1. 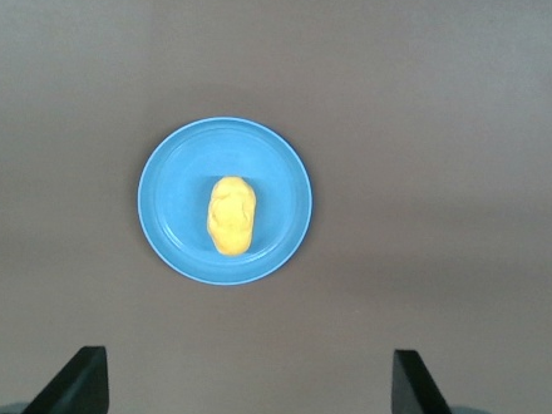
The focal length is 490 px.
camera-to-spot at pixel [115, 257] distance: 588 mm
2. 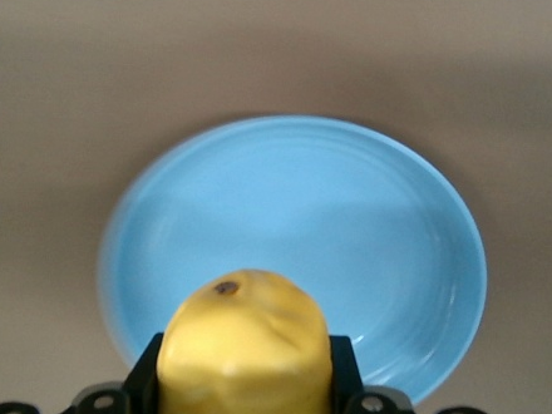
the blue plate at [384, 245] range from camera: 253 mm
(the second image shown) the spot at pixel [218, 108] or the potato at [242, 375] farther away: the spot at pixel [218, 108]
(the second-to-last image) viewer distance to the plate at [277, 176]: 569 mm
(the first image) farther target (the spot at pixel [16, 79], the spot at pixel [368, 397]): the spot at pixel [368, 397]
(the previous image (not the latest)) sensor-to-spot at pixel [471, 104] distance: 561 mm
